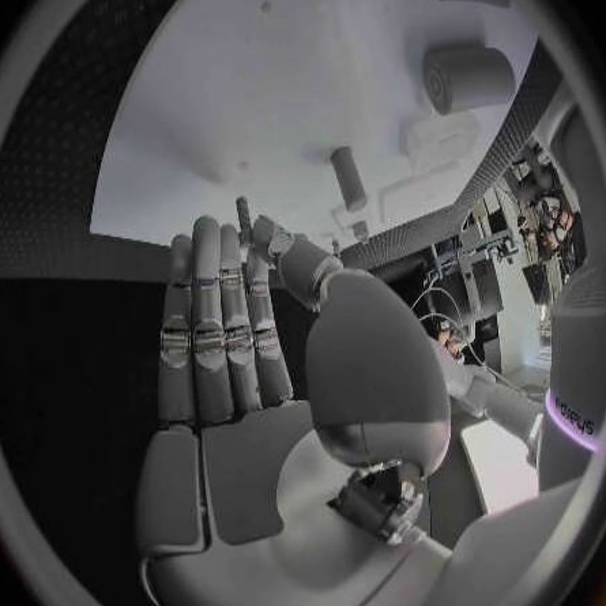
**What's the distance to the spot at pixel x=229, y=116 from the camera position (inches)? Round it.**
approximately 3 inches

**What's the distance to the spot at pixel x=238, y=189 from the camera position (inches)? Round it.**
approximately 5 inches

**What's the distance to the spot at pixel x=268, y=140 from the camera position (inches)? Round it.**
approximately 4 inches

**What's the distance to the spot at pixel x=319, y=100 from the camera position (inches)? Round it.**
approximately 3 inches

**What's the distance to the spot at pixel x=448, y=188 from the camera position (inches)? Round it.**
approximately 9 inches

